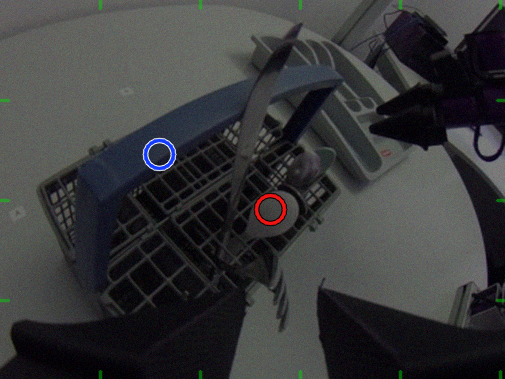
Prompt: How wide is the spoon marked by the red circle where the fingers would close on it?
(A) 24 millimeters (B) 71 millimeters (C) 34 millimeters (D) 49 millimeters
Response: (C)

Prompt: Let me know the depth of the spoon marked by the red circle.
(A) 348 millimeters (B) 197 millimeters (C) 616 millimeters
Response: (B)

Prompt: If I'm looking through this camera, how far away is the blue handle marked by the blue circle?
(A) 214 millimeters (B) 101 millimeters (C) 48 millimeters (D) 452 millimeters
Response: (B)

